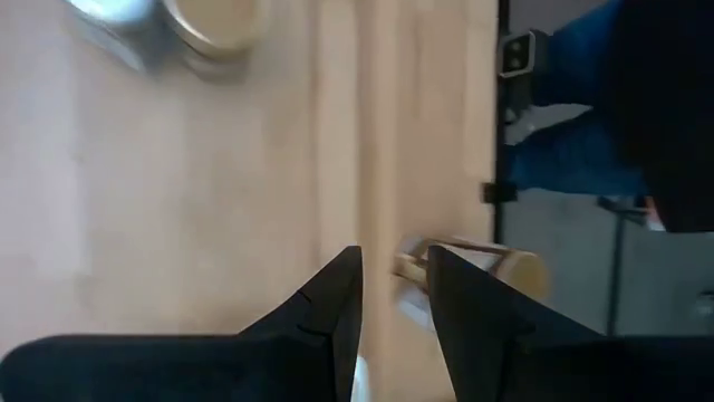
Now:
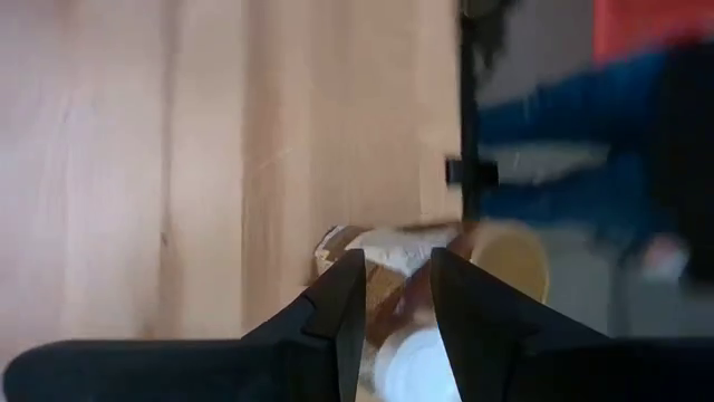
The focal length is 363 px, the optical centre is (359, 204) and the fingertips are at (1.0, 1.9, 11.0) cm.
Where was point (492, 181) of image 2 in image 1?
[513, 198]
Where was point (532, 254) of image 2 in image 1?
[536, 269]
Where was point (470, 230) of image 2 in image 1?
[501, 257]
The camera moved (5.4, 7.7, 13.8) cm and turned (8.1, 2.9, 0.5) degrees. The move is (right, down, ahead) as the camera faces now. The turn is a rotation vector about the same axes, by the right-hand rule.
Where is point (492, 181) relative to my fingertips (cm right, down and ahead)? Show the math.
In image 1: (513, 198)
Lens distortion: small
Corrected for the turn = (513, 198) rotated by (-8.1, -2.9, -0.5) degrees = (493, 248)
Disparity in y = 248 - 181 = 67 px
Pixels from centre = 248 - 204 = 44 px
Depth = (focal length × move down - pixels from centre × move ahead) / disparity = (363 × 7.7 - 44 × 13.8) / 67 = (2795.1 - 607.2) / 67 = 2187.9 / 67 = 32.7 cm
Right of the camera = (x - centre x) × depth / focal length = (492 - 359) × 32.7 / 363 = 12.0 cm
Down from the camera = (y - centre y) × depth / focal length = (181 - 204) × 32.7 / 363 = -2.1 cm
Offset = (right, down, depth) - fingertips = (12.0, -2.1, 32.7) - (1.0, 1.9, 11.0) = (11.0, -4.0, 21.7) cm
Would closing now pinch that exact spot? no
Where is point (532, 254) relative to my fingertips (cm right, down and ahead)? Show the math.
In image 1: (536, 269)
Lens distortion: small
Corrected for the turn = (536, 269) rotated by (-8.1, -2.9, -0.5) degrees = (520, 320)
Disparity in y = 320 - 254 = 66 px
Pixels from centre = 320 - 204 = 116 px
Depth = (focal length × move down - pixels from centre × move ahead) / disparity = (363 × 7.7 - 116 × 13.8) / 66 = (2795.1 - 1600.8) / 66 = 1194.3 / 66 = 18.1 cm
Right of the camera = (x - centre x) × depth / focal length = (532 - 359) × 18.1 / 363 = 8.6 cm
Down from the camera = (y - centre y) × depth / focal length = (254 - 204) × 18.1 / 363 = 2.5 cm
Offset = (right, down, depth) - fingertips = (8.6, 2.5, 18.1) - (1.0, 1.9, 11.0) = (7.6, 0.6, 7.1) cm
Would closing now pinch that exact spot? no
